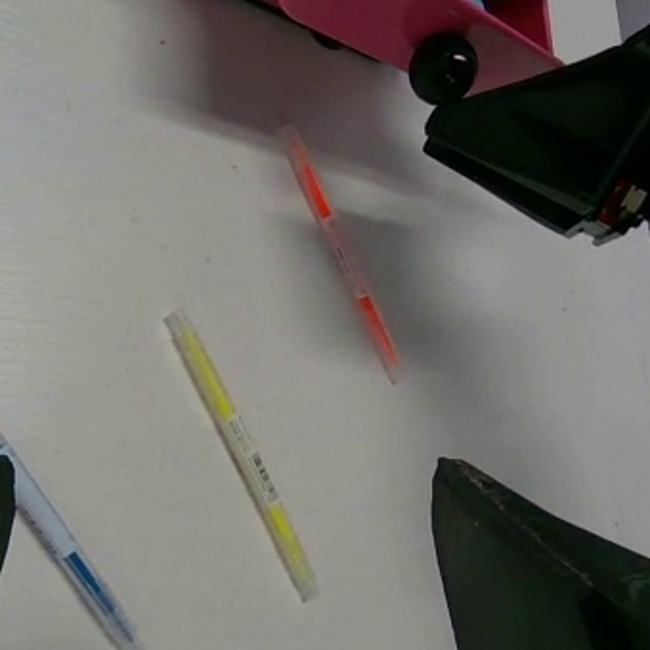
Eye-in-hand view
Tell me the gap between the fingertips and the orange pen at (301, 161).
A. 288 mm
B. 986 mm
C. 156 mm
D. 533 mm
A.
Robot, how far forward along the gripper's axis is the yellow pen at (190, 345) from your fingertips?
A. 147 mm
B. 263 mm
A.
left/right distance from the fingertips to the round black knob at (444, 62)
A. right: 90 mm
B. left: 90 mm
A.
